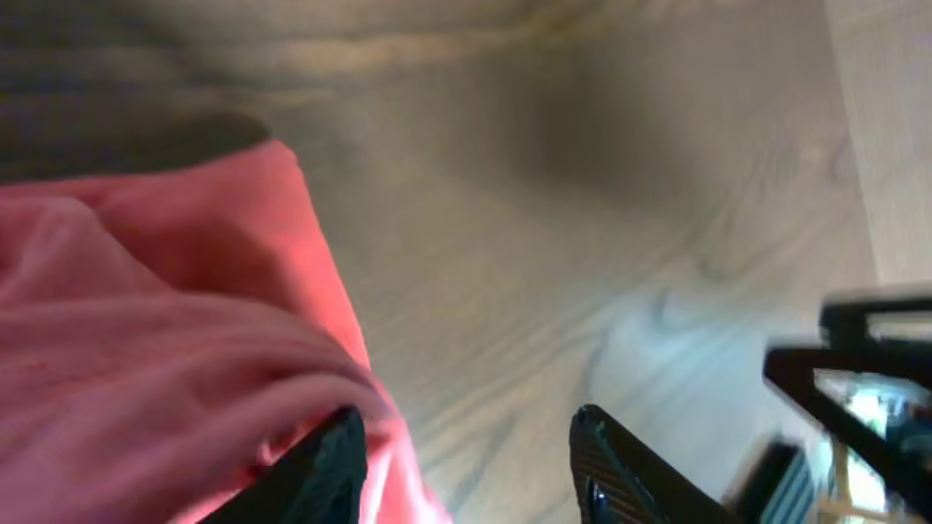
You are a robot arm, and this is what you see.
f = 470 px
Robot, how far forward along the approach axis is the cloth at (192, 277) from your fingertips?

~2.8 inches.

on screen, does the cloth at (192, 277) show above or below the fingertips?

Above.

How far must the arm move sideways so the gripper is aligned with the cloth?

3.7 inches left.

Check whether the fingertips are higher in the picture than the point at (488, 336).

No.

